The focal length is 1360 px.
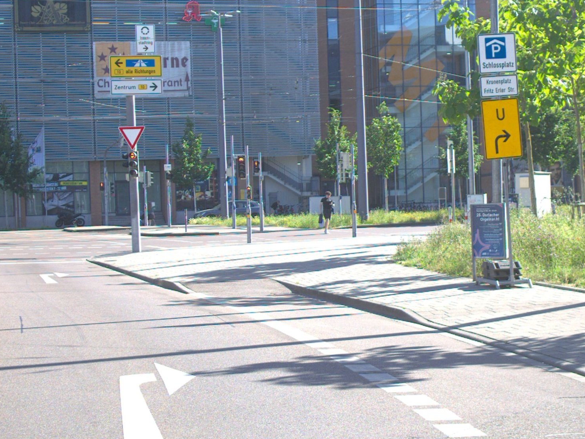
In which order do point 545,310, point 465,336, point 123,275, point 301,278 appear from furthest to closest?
point 123,275 → point 301,278 → point 545,310 → point 465,336

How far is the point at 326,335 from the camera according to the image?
15799mm

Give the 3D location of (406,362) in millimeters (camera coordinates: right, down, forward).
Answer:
(1095, 1358, 12999)

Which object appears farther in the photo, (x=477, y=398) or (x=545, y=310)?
(x=545, y=310)

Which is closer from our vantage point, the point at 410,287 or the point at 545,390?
the point at 545,390

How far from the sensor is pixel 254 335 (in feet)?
51.9

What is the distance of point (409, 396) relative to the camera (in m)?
10.7

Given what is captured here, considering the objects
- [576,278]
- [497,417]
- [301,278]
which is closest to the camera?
[497,417]

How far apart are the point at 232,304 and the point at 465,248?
10182 millimetres

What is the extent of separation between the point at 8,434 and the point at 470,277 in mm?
14890

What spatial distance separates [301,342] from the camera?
589 inches

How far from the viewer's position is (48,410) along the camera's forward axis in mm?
10094

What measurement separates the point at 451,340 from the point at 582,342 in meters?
1.67

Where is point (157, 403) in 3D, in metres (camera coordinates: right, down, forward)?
(-1.04, 1.40, 10.45)

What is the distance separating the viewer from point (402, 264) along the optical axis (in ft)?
90.2

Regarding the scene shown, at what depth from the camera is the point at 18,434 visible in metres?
9.07

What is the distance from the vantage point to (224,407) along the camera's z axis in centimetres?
1019

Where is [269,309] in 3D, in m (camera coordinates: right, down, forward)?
(-0.34, 1.31, 19.98)

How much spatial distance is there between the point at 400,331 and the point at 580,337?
2.53 meters

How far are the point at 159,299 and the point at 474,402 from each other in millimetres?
12328

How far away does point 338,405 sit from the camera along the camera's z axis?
10.2m

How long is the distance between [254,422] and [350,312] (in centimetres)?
957

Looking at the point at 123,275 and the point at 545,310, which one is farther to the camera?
the point at 123,275
